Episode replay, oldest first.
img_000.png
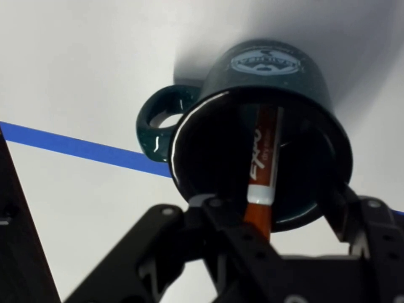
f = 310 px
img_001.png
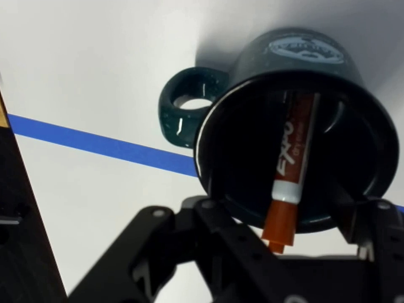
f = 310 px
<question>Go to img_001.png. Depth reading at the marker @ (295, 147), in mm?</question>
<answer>173 mm.</answer>
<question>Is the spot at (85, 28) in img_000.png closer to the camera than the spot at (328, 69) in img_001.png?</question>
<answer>No.</answer>
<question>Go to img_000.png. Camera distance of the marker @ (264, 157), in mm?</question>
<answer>184 mm.</answer>
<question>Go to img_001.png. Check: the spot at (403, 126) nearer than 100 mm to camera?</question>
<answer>No.</answer>
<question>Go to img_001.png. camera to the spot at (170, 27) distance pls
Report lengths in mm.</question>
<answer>222 mm.</answer>
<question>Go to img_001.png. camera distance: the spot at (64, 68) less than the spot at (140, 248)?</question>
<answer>No.</answer>
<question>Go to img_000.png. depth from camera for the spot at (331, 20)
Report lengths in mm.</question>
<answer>200 mm.</answer>
